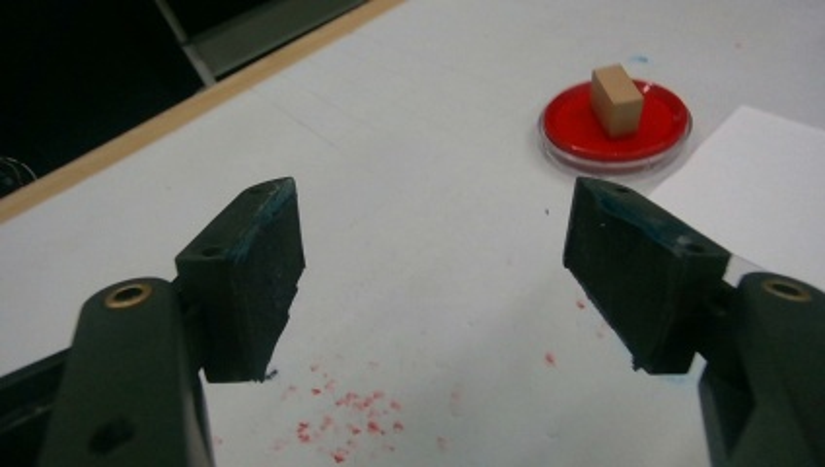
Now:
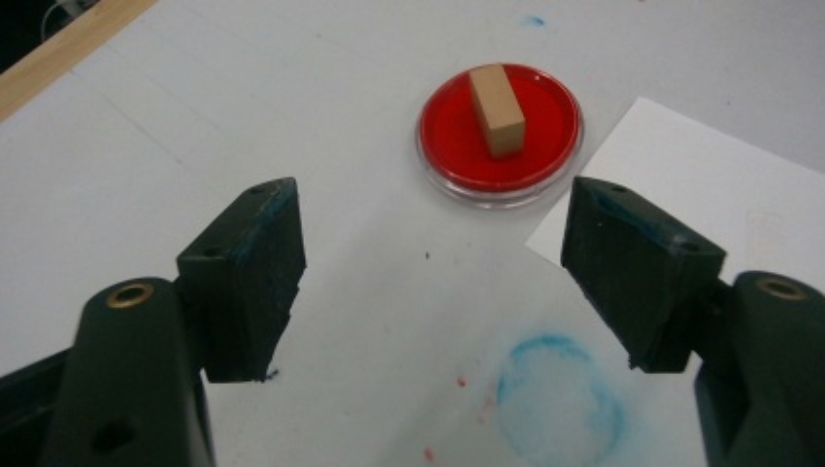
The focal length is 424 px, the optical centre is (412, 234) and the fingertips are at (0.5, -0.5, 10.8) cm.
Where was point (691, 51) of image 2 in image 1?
[791, 76]
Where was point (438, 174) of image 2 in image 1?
[558, 148]
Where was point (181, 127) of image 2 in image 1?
[334, 123]
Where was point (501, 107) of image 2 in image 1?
[621, 90]
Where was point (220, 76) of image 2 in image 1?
[369, 91]
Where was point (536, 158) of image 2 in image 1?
[648, 140]
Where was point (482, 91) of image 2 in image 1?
[604, 80]
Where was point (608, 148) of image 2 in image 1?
[713, 141]
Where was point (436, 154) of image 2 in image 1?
[557, 134]
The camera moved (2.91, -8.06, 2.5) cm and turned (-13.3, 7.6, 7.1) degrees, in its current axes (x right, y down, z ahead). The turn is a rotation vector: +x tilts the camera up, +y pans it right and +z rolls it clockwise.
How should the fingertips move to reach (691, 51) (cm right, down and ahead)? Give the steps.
Match in image 1: (791, 76)
Lens distortion: small
Corrected for the turn = (791, 76) rotated by (13.3, -7.6, -7.1) degrees = (712, -70)
Shift in y = -70 - 51 = -121 px
Pixels from centre = -70 - 234 = -304 px
Depth = (focal length × move down - pixels from centre × move ahead) / shift = (424 × (-8.06) - (-304) × 2.5) / (-121) = (-3417.44 - (-760)) / (-121) = -2657.44 / (-121) = 22.0 cm
Right of the camera ≈ 14.6 cm
Down from the camera ≈ -9.6 cm
Offset = (right, down, depth) - fingertips = (14.6, -9.6, 22.0) - (0.5, -0.5, 10.8) = (14.1, -9.1, 11.2) cm
Between the fingers? no
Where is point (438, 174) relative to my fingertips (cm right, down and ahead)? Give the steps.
Match in image 1: (558, 148)
Lens distortion: small
Corrected for the turn = (558, 148) rotated by (13.3, -7.6, -7.1) degrees = (488, 28)
Shift in y = 28 - 174 = -146 px
Pixels from centre = 28 - 234 = -206 px
Depth = (focal length × move down - pixels from centre × move ahead) / shift = (424 × (-8.06) - (-206) × 2.5) / (-146) = (-3417.44 - (-515)) / (-146) = -2902.44 / (-146) = 19.9 cm
Right of the camera = (x - centre x) × depth / focal length = (438 - 412) × 19.9 / 424 = 1.2 cm
Down from the camera = (y - centre y) × depth / focal length = (174 - 234) × 19.9 / 424 = -2.8 cm
Offset = (right, down, depth) - fingertips = (1.2, -2.8, 19.9) - (0.5, -0.5, 10.8) = (0.7, -2.3, 9.1) cm
Between the fingers? no
